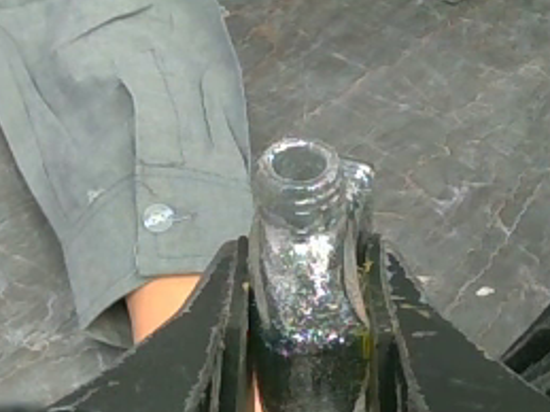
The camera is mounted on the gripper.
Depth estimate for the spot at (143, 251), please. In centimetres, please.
32.1
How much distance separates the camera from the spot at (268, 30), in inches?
19.3
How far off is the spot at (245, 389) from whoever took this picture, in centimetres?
10.1
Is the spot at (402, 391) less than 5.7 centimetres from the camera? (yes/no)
No
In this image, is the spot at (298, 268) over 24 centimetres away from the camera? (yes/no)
No
